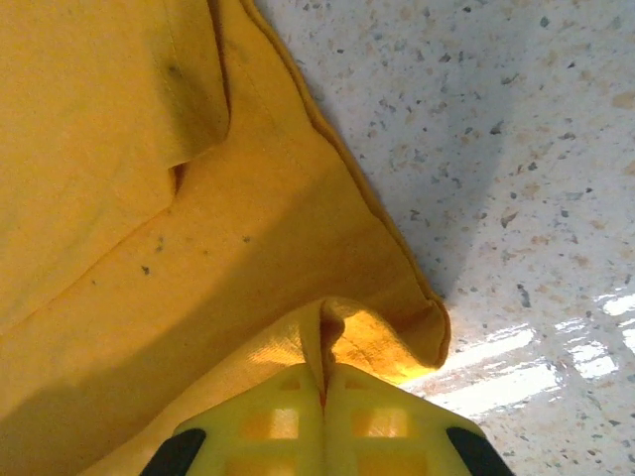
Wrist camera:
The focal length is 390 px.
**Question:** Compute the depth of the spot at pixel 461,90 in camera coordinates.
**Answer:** The spot at pixel 461,90 has a depth from the camera of 106 millimetres.

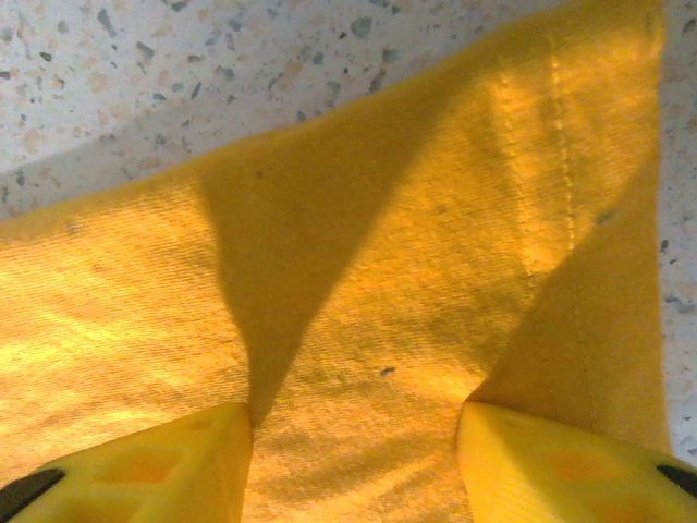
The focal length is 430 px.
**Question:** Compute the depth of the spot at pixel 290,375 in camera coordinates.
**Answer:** The spot at pixel 290,375 has a depth from the camera of 89 millimetres.

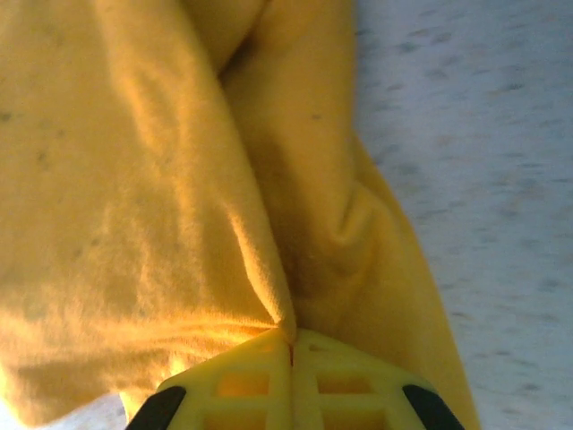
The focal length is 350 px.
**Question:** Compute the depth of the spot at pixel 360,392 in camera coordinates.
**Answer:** The spot at pixel 360,392 has a depth from the camera of 71 millimetres.

